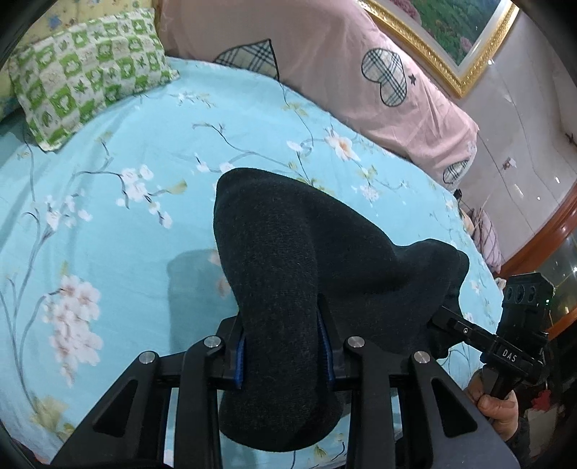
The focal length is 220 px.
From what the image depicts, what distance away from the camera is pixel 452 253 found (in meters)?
0.168

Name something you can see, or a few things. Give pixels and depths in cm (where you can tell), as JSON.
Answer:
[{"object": "light blue floral bed sheet", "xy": [119, 201], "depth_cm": 18.0}, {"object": "gold-framed painting", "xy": [461, 32]}, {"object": "green checked pillow", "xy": [86, 68]}]

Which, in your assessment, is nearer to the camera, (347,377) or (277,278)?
(347,377)

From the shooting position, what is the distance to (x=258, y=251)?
0.109 meters

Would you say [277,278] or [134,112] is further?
[134,112]

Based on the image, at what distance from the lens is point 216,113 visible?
34.4 cm

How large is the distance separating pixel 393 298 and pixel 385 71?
26.11 inches

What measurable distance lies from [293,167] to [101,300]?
1.063 ft

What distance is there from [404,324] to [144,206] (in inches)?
10.09

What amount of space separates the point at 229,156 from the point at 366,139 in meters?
0.486

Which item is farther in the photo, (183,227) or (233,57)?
(233,57)

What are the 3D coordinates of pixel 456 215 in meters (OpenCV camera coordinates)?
(0.709, -0.110, 0.704)

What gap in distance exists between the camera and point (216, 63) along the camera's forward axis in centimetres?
41.3

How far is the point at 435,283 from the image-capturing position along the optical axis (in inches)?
6.06

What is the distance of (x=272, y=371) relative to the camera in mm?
81

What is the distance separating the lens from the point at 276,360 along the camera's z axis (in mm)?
83

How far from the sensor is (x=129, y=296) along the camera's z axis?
0.142m

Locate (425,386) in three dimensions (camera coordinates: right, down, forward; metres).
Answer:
(0.049, 0.049, 0.052)
